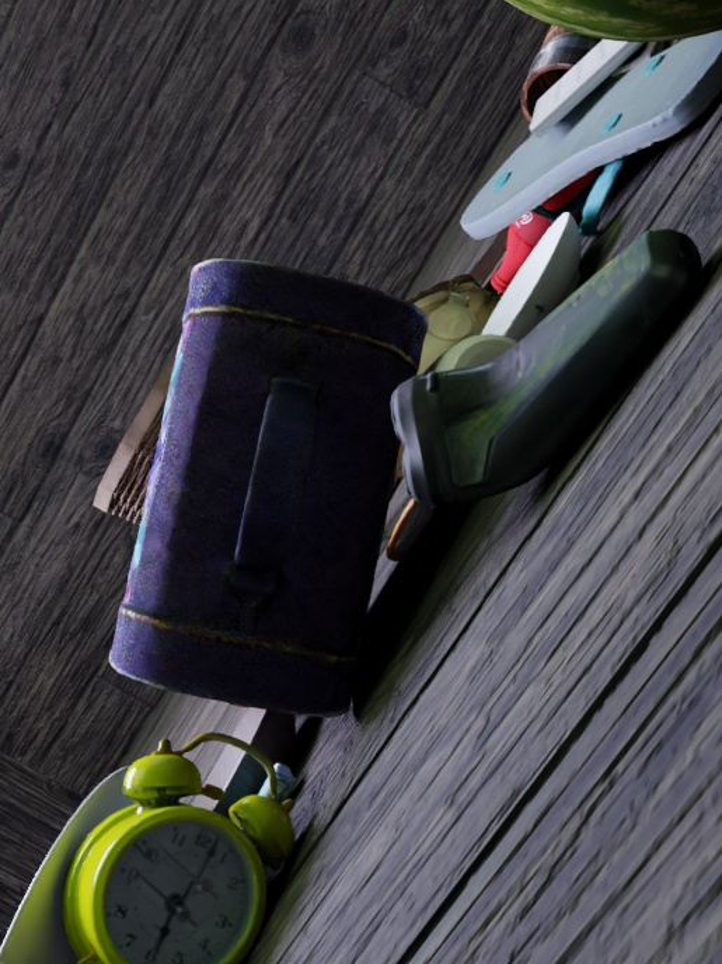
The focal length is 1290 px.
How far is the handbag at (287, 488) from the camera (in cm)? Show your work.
Edges: (308, 271), (218, 702)
Physical size across the view ≈ 22.8 cm
Size in pixels = √((308 - 218)² + (702 - 271)²) = 440 px
Distance = focal length · physical size / size in pixels = 1290 · 22.8 / 440 = 66.8 cm
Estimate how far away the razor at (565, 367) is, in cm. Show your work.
Edges: (403, 455), (702, 267)
Physical size across the view ≈ 13.6 cm
Size in pixels = √((702 - 403)² + (455 - 267)²) = 353 px
Distance = focal length · physical size / size in pixels = 1290 · 13.6 / 353 = 49.7 cm
